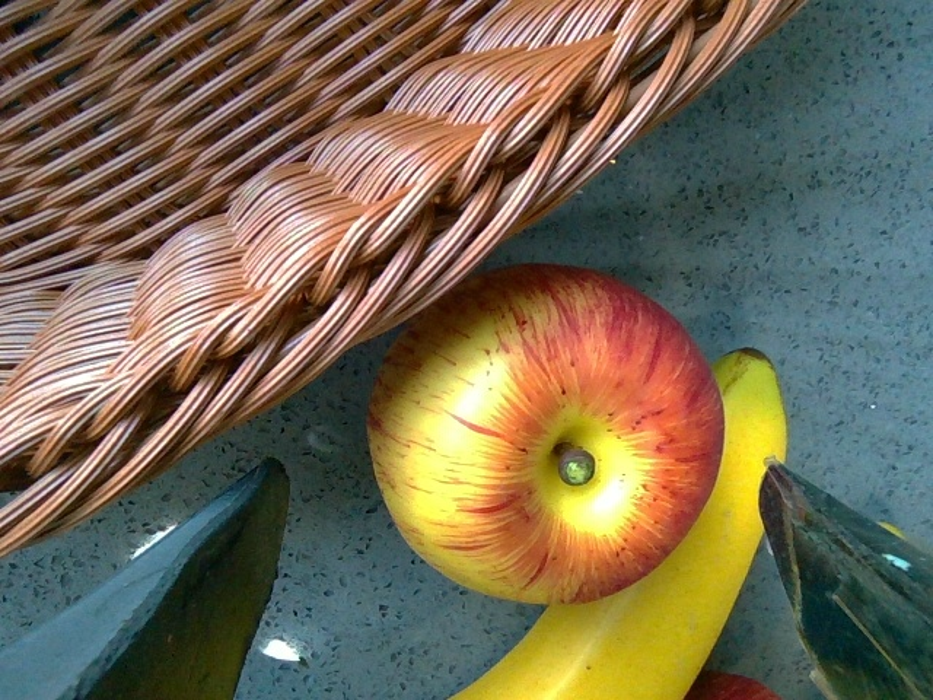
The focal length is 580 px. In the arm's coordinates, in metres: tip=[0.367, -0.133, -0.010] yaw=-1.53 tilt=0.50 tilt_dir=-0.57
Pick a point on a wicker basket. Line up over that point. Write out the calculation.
Wicker basket: pixel (244, 183)
Spot straight below the gripper: (512, 477)
Error right in the picture ≈ -0.046 m
Error up in the picture ≈ 0.056 m
Picture right, in the arm's axes = (cos(yaw), sin(yaw)) = (cos(-1.53), sin(-1.53)) = (0.041, -0.999)
Picture up, in the arm's axes = (-sin(yaw), cos(yaw)) = (0.999, 0.041)
Move = error right * picture right + error up * picture up = -0.046 * (0.041, -0.999) + 0.056 * (0.999, 0.041) = (0.054, 0.048) m
Goal = tip + move = (0.367, -0.133) + (0.054, 0.048) = (0.421, -0.085) m
Distance to move = sqrt(0.054^2 + 0.048^2) = 0.072 m
Lined up before the move (within 0.02 m)? 0.072 >= 0.02, so no
